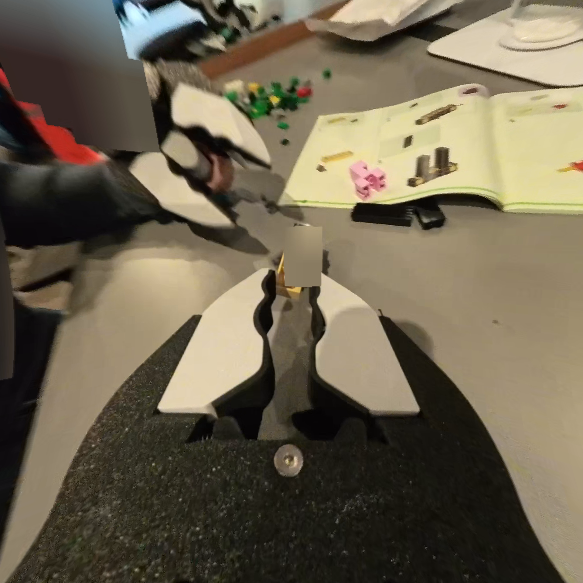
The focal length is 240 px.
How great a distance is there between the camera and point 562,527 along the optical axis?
10.0 cm

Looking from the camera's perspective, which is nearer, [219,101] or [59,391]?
[219,101]

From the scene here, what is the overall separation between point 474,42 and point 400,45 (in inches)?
4.36

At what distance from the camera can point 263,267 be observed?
0.215m

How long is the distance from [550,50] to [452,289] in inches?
14.00

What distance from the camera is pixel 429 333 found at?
153mm

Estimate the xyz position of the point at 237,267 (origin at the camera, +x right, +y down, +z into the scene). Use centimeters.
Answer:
(-4.8, -2.1, 22.1)

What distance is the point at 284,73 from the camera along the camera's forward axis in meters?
0.446

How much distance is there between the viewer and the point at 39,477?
0.535ft

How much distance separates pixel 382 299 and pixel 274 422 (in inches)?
4.24

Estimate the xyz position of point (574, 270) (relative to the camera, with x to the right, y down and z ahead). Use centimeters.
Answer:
(17.6, -1.3, 15.2)

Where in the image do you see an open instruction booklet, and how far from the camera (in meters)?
[441, 132], 0.232 meters

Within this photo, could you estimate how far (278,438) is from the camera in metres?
0.142

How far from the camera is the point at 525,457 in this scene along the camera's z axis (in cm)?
11.3

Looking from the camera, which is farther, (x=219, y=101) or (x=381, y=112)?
(x=381, y=112)

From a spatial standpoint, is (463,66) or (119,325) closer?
(119,325)

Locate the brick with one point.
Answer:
[288,291]

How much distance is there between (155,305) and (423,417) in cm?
22.4

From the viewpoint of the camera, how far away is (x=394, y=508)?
0.043 meters
